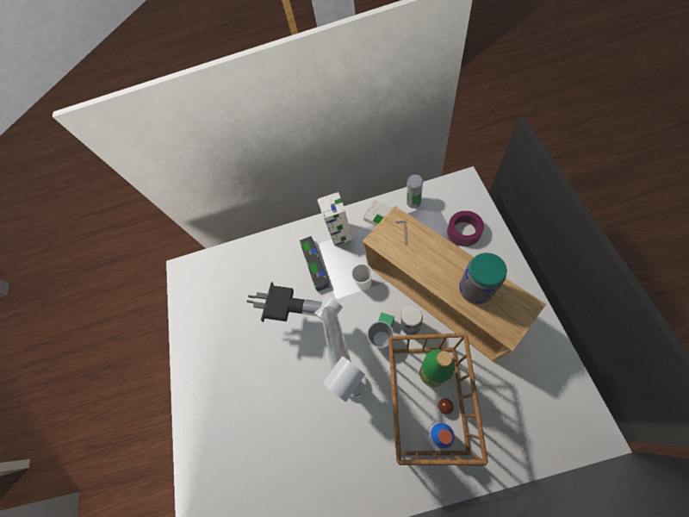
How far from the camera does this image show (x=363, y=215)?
123.6 centimetres

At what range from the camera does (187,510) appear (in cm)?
96.2

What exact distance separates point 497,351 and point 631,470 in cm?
36.4

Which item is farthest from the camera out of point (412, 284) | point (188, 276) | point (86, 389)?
point (86, 389)

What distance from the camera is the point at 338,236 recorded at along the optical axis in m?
1.185

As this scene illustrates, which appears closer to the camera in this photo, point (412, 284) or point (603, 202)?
point (412, 284)

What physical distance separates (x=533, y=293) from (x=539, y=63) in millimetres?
2025

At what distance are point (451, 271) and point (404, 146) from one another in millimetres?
730

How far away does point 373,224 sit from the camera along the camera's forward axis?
1241mm

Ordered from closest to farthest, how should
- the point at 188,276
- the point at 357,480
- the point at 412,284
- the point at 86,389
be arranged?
the point at 357,480, the point at 412,284, the point at 188,276, the point at 86,389

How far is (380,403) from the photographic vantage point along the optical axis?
1.002m

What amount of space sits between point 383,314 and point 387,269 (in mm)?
171

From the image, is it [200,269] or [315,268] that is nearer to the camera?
[315,268]

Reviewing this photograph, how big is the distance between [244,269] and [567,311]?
1144 millimetres

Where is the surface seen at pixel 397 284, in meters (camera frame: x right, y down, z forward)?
(0.174, 0.086, 1.135)

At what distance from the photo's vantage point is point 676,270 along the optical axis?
5.418 ft

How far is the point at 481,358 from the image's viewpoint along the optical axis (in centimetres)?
101.3

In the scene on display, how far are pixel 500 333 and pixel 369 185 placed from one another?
981 mm

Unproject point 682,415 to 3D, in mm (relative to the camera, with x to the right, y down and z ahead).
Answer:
(823, 383, 840)

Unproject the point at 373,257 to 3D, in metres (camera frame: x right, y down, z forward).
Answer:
(0.096, -0.004, 1.149)

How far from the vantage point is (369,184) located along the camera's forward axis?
1626mm

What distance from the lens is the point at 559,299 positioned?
1.217 metres
